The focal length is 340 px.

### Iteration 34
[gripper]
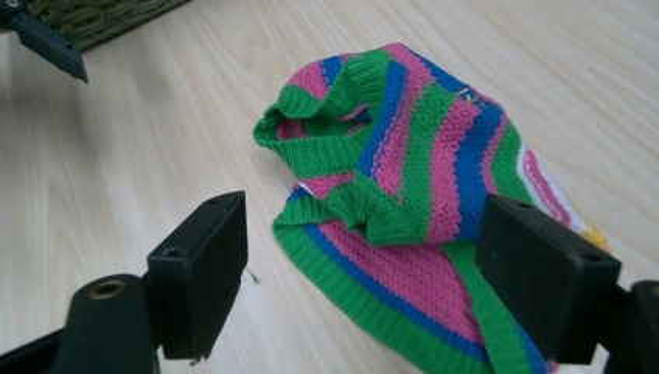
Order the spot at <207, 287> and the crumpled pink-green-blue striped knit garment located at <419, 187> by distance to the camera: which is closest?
spot at <207, 287>


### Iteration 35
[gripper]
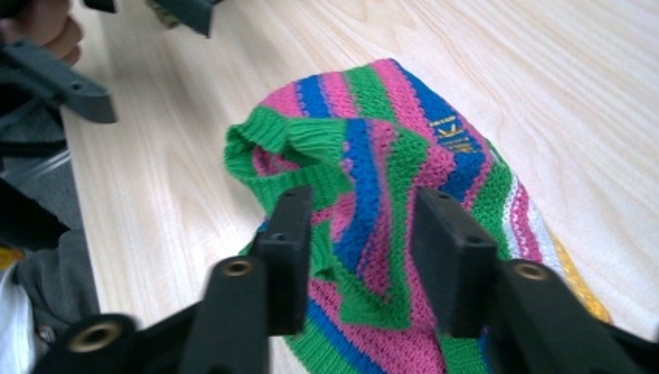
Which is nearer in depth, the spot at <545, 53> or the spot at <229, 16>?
spot at <545, 53>

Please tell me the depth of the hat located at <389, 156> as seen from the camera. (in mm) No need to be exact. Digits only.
148

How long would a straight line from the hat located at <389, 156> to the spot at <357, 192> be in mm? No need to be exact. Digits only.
21

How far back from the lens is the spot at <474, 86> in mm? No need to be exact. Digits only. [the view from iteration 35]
204

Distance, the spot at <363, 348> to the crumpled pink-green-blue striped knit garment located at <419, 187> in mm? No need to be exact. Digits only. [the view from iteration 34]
87

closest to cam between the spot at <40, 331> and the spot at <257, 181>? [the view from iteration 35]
spot at <257, 181>

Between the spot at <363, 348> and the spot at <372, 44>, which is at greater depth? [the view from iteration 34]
spot at <372, 44>

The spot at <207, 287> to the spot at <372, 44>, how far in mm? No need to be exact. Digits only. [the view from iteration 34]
227

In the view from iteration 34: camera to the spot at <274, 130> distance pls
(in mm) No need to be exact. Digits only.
207

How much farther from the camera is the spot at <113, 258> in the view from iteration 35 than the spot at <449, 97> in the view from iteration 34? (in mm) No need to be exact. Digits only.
39

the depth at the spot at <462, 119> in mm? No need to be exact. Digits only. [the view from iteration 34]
166

